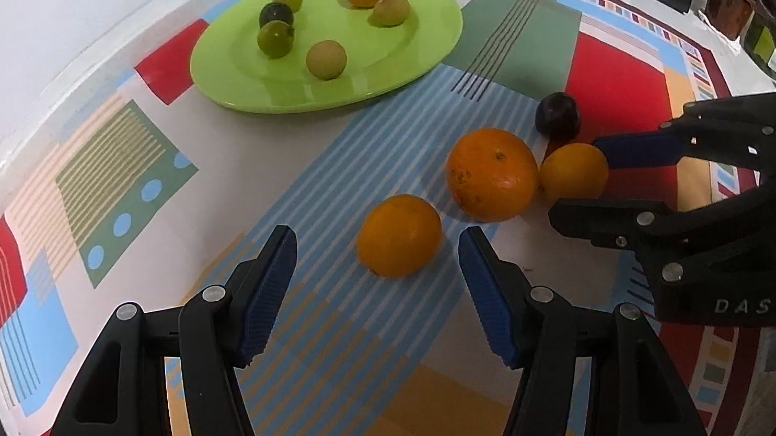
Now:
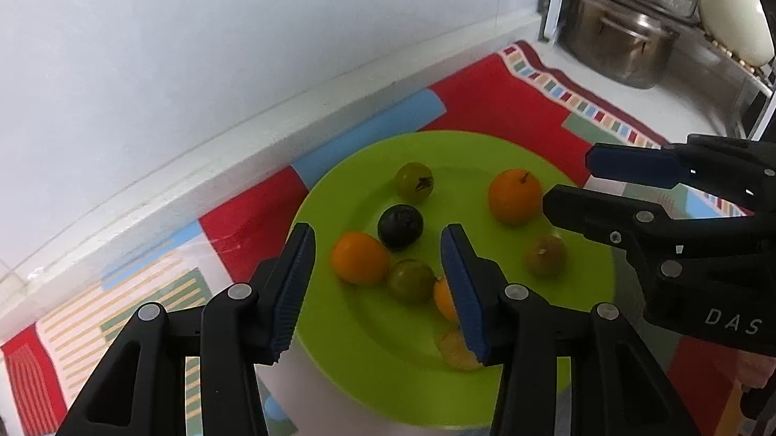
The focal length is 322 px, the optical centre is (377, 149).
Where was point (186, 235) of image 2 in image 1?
[124, 78]
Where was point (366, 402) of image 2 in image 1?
[242, 107]
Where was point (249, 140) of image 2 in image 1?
[168, 4]
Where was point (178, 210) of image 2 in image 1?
[118, 62]
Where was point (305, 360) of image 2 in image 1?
[206, 118]
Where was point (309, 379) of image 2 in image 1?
[208, 129]
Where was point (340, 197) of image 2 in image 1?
[234, 20]
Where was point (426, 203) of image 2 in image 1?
[299, 12]
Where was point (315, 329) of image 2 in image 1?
[210, 81]
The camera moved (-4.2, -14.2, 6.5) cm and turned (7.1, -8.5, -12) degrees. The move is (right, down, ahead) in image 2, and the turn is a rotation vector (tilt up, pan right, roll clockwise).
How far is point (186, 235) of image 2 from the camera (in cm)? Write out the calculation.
In image 1: (124, 78)
Lens distortion: too large to triangulate
Estimated depth ≈ 20.3 cm
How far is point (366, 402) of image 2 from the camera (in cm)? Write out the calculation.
In image 1: (242, 107)
Lens distortion: too large to triangulate
Estimated depth ≈ 12.4 cm
